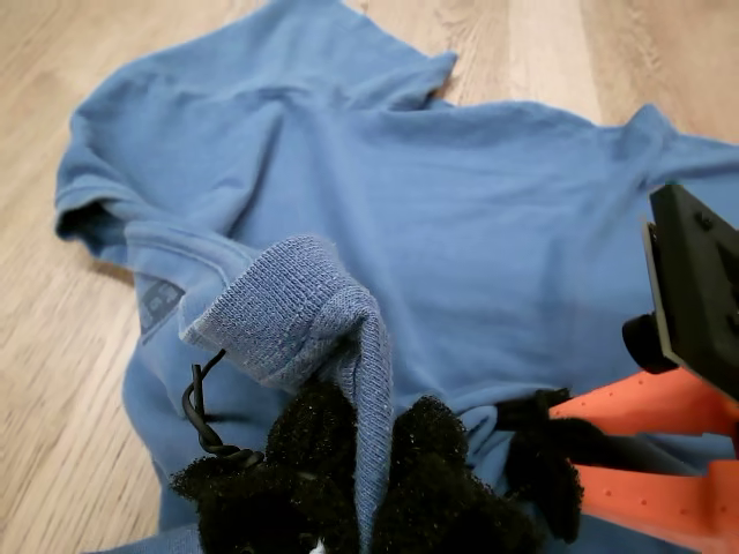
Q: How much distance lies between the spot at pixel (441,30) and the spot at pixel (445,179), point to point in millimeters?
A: 162 millimeters.
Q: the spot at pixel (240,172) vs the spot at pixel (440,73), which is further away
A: The spot at pixel (440,73).
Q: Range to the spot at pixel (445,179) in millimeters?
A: 250 millimeters.
